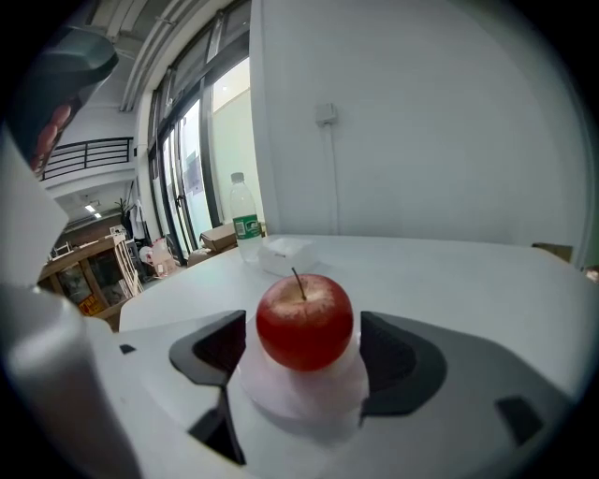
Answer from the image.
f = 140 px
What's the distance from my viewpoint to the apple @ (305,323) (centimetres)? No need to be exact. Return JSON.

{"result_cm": 7}

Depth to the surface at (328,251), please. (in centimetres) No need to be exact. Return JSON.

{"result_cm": 37}

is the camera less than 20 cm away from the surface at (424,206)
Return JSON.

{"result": false}

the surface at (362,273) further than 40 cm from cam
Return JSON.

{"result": false}

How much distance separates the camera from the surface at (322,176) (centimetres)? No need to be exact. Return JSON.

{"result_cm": 54}

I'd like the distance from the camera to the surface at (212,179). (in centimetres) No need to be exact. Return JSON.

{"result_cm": 124}

